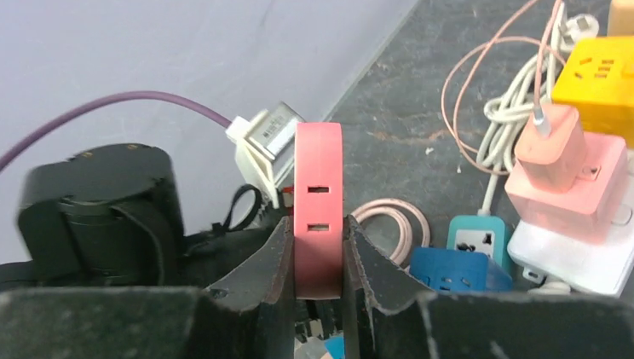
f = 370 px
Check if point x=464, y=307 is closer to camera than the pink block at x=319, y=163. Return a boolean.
True
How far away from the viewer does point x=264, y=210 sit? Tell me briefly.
Point x=264, y=210 sits about 25.8 cm away.
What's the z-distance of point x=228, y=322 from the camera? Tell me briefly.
4.3 cm.
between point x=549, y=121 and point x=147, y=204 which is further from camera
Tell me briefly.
Point x=549, y=121, it's more distant.
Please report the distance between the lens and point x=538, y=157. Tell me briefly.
Roughly 22.4 cm.
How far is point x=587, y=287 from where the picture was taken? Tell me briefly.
Somewhere near 26.1 cm.
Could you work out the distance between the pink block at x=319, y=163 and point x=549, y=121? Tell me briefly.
Somewhere around 18.2 cm.
